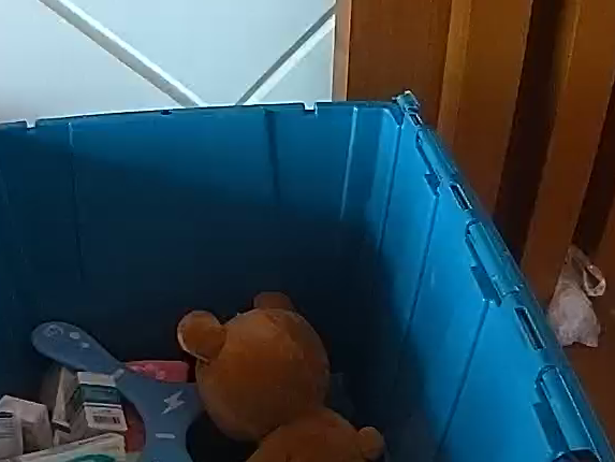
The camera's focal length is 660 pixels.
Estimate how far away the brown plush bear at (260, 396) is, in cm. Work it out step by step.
True size ≈ 10.6 cm
Edge pixels: (209, 416), (328, 371)
Size in the image = √((328 − 209)² + (416 − 371)²) = 127 px
Distance = focal length × true size / size in the image = 660 × 10.6 / 127 = 55.1 cm
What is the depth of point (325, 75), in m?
0.845
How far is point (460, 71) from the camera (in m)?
0.707
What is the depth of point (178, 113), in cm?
53.0
